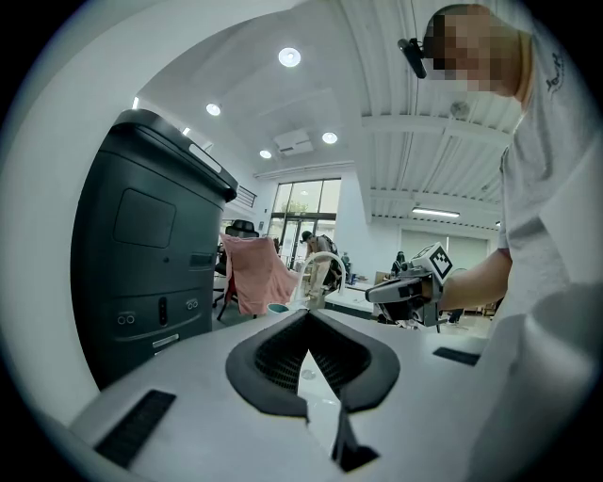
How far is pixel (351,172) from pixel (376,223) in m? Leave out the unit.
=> 2.29
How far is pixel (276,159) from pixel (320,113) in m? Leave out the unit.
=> 2.97
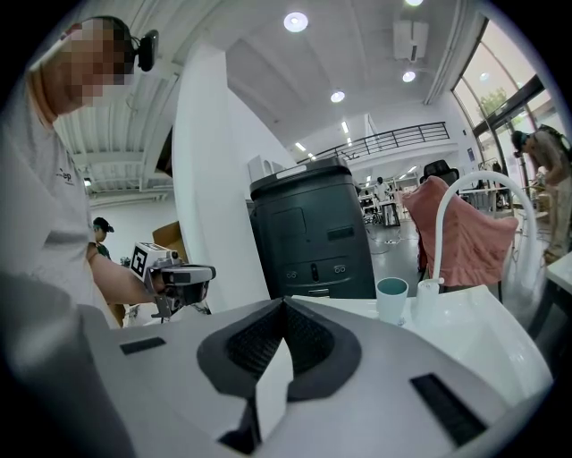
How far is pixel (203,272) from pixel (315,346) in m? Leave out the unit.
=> 0.23
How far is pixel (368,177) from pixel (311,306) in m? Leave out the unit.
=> 6.58
